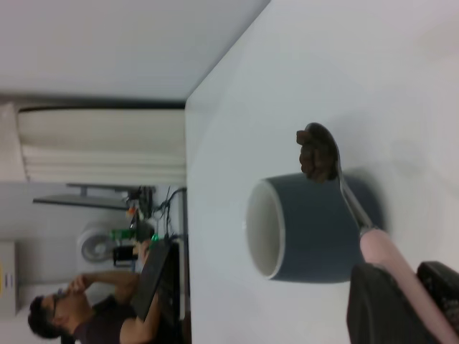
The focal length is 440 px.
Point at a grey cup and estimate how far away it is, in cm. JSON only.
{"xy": [301, 226], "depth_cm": 30.5}
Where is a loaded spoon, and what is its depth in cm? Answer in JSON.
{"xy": [320, 151], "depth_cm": 19.4}
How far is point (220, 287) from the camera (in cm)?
73.7
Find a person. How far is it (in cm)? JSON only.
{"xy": [75, 318], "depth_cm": 203.1}
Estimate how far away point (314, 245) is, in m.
0.308
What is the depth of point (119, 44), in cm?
65.9
